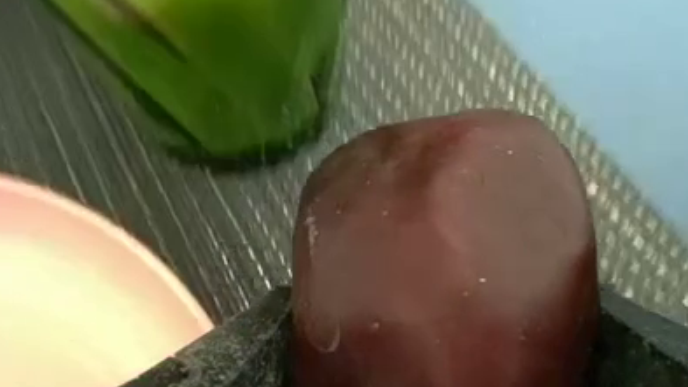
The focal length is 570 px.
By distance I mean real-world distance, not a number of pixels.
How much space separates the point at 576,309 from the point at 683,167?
0.386ft

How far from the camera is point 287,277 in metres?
0.158

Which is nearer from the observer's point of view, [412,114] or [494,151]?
[494,151]

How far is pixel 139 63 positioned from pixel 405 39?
0.340 ft

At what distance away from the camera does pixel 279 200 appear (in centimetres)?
16.9

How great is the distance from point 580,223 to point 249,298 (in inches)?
3.74

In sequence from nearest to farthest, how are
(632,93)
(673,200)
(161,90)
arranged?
(161,90) → (673,200) → (632,93)

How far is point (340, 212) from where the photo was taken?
0.294 feet

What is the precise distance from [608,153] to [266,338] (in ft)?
0.459

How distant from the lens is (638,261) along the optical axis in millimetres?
157

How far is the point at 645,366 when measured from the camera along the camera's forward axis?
0.075m

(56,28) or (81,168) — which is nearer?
(81,168)

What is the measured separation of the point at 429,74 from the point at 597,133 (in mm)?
59

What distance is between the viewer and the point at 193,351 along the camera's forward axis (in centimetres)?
7.6

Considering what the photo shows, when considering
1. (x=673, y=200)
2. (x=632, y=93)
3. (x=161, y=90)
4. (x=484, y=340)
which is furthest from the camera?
(x=632, y=93)

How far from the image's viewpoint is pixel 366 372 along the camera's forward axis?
0.081 m

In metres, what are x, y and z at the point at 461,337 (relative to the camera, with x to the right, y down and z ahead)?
(0.017, 0.020, 0.079)

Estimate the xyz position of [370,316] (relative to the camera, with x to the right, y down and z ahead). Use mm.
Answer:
(4, 18, 81)

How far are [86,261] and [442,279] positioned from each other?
10.6cm

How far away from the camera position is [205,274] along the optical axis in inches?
6.24

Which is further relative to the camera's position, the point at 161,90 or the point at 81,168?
the point at 81,168

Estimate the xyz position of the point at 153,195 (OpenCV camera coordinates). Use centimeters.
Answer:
(-5.7, 0.1, 17.2)

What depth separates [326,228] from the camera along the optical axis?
0.295ft
